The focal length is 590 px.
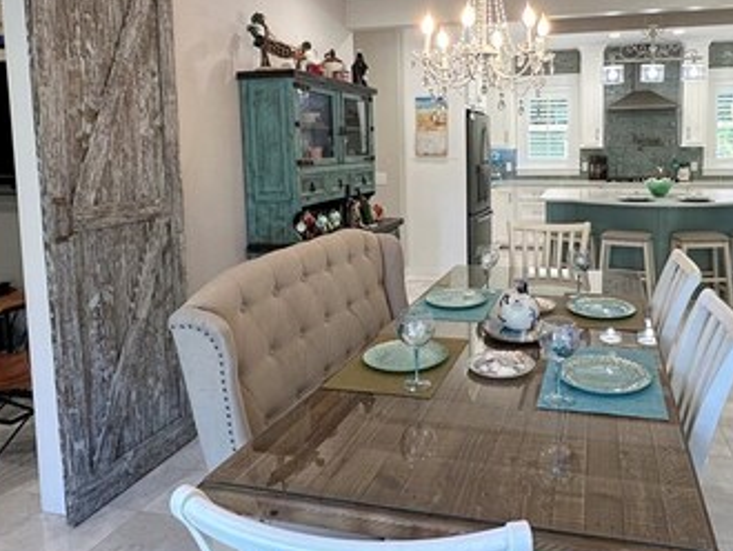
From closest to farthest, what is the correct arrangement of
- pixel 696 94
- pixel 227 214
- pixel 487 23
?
pixel 487 23, pixel 227 214, pixel 696 94

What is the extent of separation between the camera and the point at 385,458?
1.40 meters

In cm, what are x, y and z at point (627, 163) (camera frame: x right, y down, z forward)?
(349, -149, 733)

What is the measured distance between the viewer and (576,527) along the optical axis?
1.10m

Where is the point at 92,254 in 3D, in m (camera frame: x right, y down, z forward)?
(-1.06, -0.11, 2.61)

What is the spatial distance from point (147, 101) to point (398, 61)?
10.8ft

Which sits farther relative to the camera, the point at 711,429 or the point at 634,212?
the point at 634,212

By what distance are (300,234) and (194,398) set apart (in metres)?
1.93

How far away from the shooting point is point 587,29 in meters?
5.15

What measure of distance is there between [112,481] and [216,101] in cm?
189

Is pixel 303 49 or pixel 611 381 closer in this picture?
pixel 611 381

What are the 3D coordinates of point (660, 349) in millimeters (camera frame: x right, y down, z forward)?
(1067, 265, 2050)

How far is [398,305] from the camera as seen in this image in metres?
2.79

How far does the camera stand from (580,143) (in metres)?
7.48

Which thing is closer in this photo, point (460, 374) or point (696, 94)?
point (460, 374)

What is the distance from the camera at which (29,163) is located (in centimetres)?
239

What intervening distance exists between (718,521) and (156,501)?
2.28m

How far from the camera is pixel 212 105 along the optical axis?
3338mm

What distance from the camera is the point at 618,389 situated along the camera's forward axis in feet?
5.22

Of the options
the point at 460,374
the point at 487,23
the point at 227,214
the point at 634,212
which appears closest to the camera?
the point at 460,374

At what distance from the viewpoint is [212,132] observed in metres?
3.36

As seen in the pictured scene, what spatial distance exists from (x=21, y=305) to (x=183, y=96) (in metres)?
1.46

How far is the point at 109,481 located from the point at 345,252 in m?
1.36
